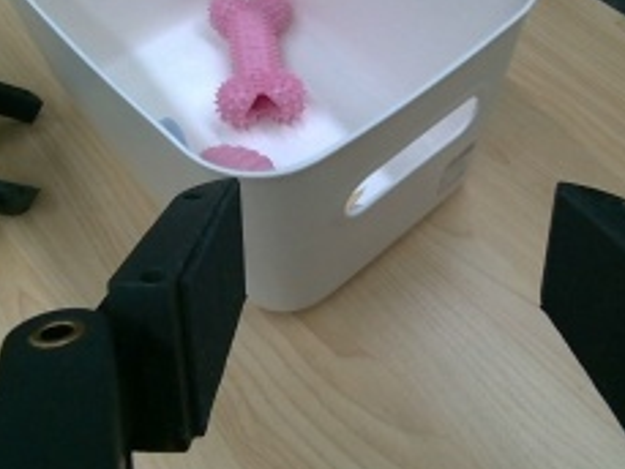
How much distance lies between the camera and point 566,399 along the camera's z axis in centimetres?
30.4

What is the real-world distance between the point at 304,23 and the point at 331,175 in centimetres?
24.6

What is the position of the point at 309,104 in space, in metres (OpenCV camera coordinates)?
(-0.001, -0.087, 0.396)

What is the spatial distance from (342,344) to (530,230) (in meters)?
0.13

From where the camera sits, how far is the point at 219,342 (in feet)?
0.30

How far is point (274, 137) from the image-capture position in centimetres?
38.4

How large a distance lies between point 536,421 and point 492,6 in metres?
0.21

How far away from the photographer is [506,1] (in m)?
0.27

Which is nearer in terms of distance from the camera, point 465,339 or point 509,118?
point 465,339

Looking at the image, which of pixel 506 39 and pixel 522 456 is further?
pixel 522 456

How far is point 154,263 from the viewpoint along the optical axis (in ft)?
0.26

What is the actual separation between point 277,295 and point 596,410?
0.17 m

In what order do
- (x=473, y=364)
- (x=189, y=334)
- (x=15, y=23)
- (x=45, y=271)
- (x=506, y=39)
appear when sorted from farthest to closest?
(x=15, y=23) → (x=45, y=271) → (x=473, y=364) → (x=506, y=39) → (x=189, y=334)

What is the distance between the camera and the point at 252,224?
0.749 ft

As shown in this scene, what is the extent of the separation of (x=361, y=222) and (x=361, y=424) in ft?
0.35

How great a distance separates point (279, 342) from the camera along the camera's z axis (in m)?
0.33

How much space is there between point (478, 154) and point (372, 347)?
0.15 meters

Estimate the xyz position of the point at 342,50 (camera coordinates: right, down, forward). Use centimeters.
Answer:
(2.1, -12.8, 40.7)

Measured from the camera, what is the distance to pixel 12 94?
38.6 centimetres

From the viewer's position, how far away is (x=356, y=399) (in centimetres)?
30.9

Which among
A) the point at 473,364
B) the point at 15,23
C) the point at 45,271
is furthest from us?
the point at 15,23

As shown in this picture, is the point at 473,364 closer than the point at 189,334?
No

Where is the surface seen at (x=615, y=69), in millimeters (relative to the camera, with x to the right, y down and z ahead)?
(221, -120, 414)
